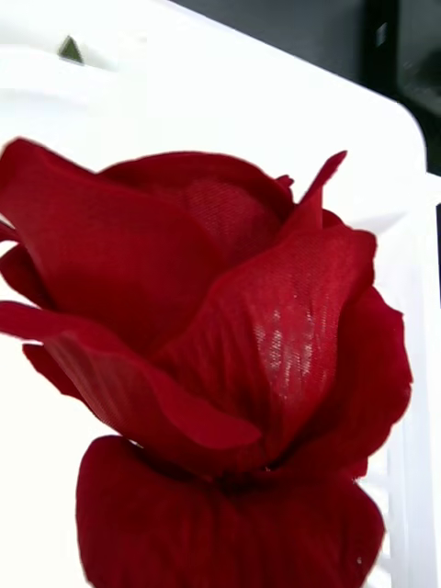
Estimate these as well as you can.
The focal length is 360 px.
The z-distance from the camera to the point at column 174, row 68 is 11 inches.
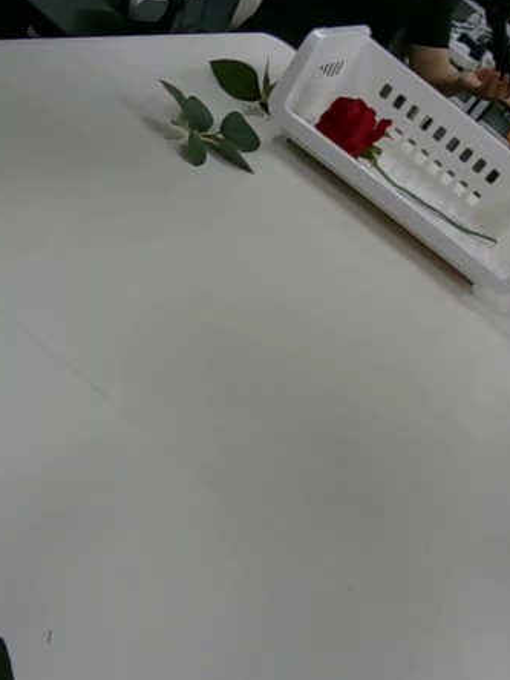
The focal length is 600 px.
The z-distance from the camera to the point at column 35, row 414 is 12 inches.
